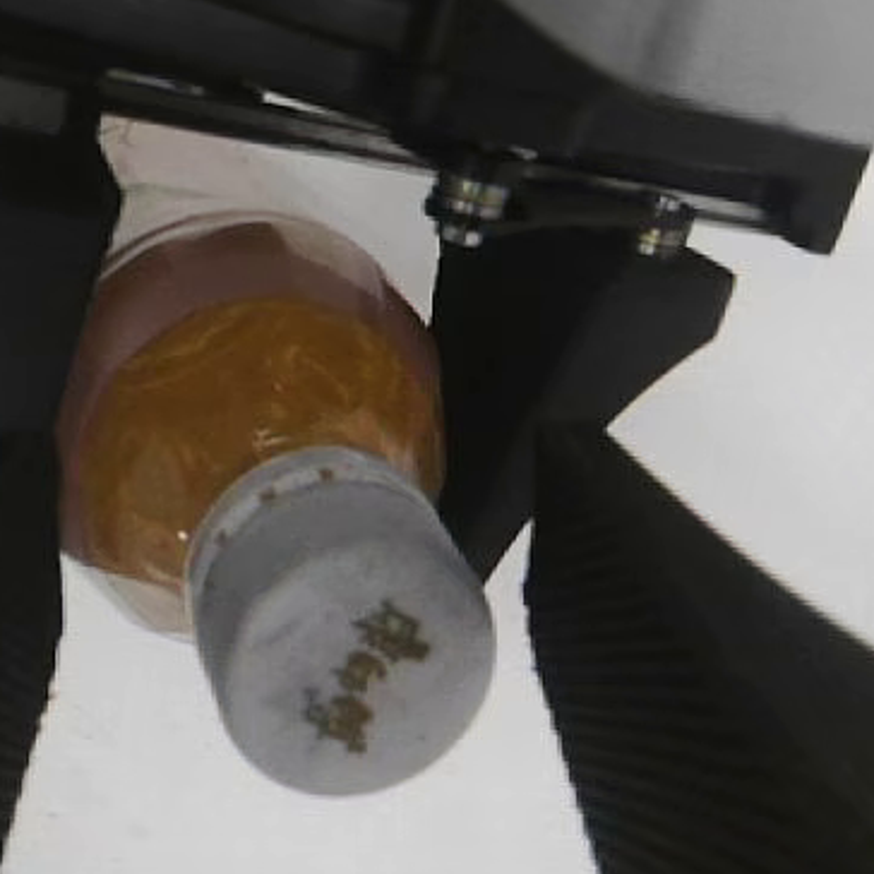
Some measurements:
If the photo is rotated 90 degrees clockwise, which ends up farther left: the bottle @ <253, 411> or the white cap @ <339, 606>? Answer: the white cap
Hooking the bottle @ <253, 411> and towing it leftward across the picture would take it which way, away from the centre or toward the centre? Answer: away from the centre
